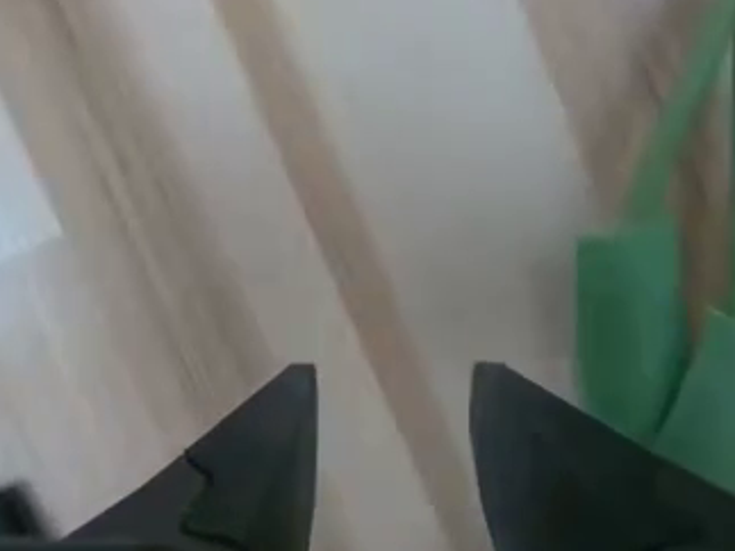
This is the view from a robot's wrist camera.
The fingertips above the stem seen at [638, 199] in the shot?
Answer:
no
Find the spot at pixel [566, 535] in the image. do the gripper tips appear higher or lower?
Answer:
higher
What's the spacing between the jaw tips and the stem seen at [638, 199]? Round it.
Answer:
5 cm
